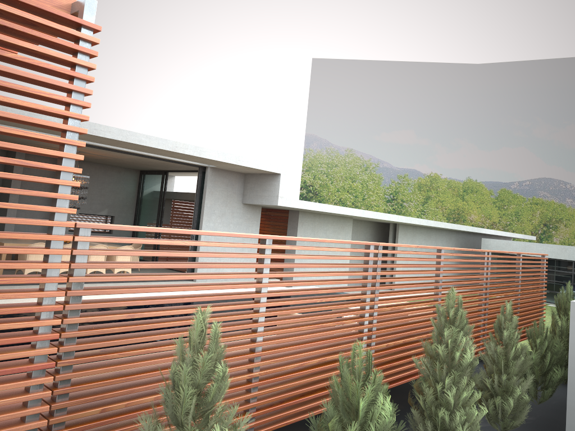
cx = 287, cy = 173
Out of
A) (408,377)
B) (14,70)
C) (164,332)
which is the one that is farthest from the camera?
(408,377)

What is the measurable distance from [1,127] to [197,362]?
68.2 inches

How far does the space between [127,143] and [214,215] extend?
166 inches

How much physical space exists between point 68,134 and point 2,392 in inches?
62.2

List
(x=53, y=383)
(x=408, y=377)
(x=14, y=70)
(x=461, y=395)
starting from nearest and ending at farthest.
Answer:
(x=14, y=70)
(x=53, y=383)
(x=461, y=395)
(x=408, y=377)

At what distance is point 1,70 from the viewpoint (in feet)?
9.24

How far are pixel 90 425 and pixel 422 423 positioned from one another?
3.77m

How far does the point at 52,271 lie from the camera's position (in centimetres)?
306

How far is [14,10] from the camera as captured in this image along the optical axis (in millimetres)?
2856

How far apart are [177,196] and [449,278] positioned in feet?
39.0

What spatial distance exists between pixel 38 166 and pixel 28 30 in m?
0.80

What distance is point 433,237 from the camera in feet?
82.0

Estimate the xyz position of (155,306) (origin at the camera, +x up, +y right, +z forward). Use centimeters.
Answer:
(-263, -263, 985)

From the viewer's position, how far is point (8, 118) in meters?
2.85

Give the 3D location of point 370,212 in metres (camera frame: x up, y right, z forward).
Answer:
(-1.41, 2.98, 17.82)

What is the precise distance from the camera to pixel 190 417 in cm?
287

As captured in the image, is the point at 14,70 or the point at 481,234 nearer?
the point at 14,70

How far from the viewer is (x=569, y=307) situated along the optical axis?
9414mm

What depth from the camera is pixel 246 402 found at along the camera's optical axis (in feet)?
14.2

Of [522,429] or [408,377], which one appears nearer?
[408,377]

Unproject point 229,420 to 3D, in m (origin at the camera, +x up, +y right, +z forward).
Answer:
(-1.44, -0.34, 2.89)

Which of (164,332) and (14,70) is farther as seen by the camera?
(164,332)

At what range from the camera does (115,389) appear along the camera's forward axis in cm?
340
